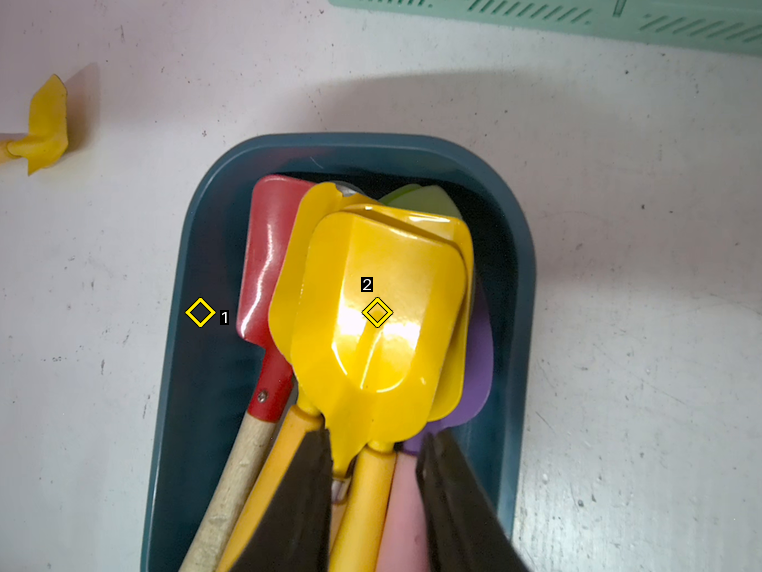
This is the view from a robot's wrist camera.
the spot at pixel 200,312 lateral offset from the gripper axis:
10.1 centimetres to the left.
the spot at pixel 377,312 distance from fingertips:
6.5 centimetres.
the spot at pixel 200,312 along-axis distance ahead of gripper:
10.0 centimetres.
